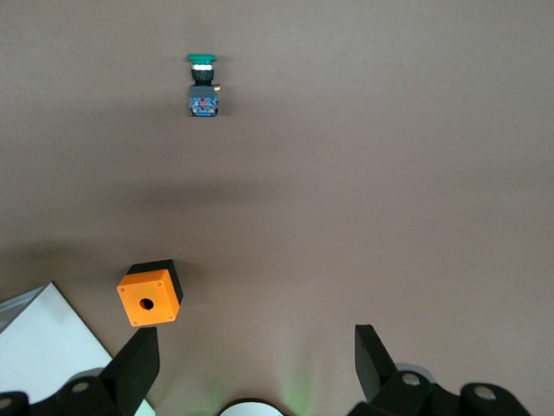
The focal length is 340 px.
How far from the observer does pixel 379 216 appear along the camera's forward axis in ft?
1.798

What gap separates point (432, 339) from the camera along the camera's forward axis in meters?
0.652

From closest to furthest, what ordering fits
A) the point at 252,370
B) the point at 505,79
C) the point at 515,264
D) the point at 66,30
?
the point at 66,30 < the point at 505,79 < the point at 515,264 < the point at 252,370

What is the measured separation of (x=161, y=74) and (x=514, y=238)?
2.054 ft

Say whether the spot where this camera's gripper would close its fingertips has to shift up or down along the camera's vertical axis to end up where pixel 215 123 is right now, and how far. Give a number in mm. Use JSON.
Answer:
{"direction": "up", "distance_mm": 184}

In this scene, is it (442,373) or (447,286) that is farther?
(442,373)

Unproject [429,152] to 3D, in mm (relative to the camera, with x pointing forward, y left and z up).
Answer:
(511, -231, 86)

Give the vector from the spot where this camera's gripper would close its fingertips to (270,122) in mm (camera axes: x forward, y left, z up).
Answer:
(322, 2, 185)

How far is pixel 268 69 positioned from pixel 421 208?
32.3 centimetres

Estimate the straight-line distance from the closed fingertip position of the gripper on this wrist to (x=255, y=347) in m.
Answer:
0.523

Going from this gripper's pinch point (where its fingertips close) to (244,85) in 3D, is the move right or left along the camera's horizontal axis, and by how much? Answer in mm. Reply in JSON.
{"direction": "left", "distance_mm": 37}

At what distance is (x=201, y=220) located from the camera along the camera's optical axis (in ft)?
1.773

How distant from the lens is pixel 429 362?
26.57 inches

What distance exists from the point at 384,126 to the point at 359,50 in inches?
4.39

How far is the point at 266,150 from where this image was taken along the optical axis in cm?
50.1

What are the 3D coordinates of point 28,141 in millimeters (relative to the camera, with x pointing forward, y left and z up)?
(483, 366, 99)

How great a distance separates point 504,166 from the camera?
1.720 ft

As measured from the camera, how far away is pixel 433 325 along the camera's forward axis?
639 mm

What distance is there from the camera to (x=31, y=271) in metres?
0.563

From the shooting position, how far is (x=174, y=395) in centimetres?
68.5

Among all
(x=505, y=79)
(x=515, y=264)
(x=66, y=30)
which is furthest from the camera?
(x=515, y=264)

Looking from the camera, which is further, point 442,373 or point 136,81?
point 442,373

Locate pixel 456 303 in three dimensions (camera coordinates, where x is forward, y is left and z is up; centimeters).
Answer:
(62.1, -33.2, -17.6)

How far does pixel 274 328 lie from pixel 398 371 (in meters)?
0.544

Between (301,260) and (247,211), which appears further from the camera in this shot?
(301,260)

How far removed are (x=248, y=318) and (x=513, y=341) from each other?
0.529 metres

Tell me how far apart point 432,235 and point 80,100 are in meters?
0.582
